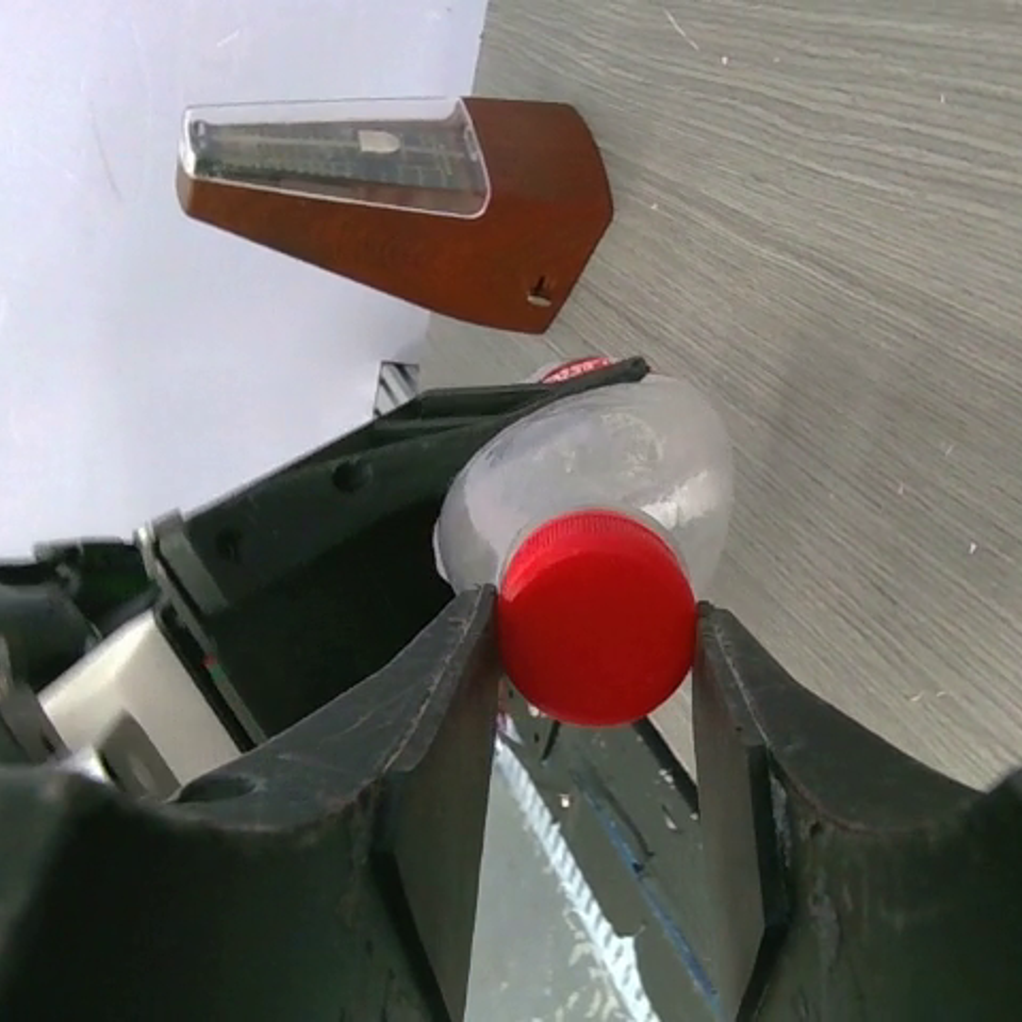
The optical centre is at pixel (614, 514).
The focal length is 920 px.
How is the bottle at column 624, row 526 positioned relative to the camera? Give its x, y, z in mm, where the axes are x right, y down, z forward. (2, 2, 137)
